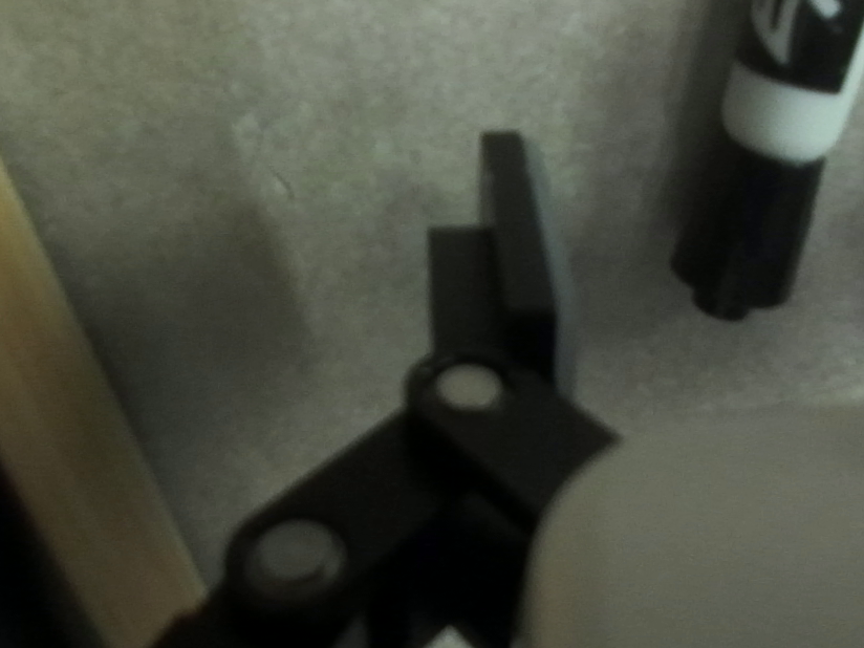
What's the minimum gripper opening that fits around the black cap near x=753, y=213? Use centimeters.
1.6 centimeters, roughly.
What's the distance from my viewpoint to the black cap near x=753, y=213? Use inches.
Around 6.3 inches.
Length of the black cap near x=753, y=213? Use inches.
I'd put the black cap near x=753, y=213 at 1.0 inches.
